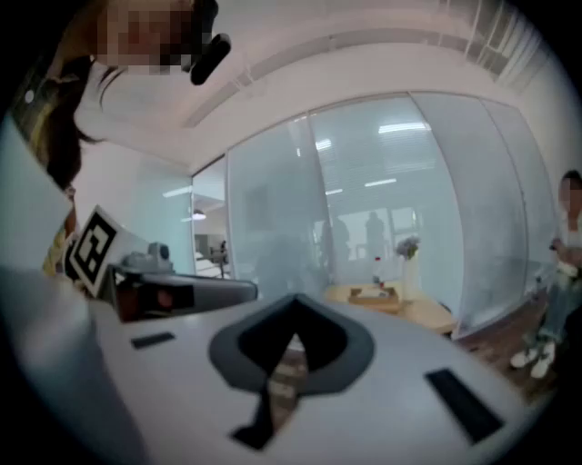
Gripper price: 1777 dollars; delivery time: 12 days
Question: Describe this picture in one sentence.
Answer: A fisheye view from a gripper shows a bright room with frosted glass panels, a small wooden table with a vase of flowers on it, a person close by on the left and another person standing on the right.

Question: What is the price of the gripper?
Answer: The gripper's price is 1777 dollars.

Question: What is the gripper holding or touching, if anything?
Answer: Nothing that can be seen

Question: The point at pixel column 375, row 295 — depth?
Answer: around 52.9 cm

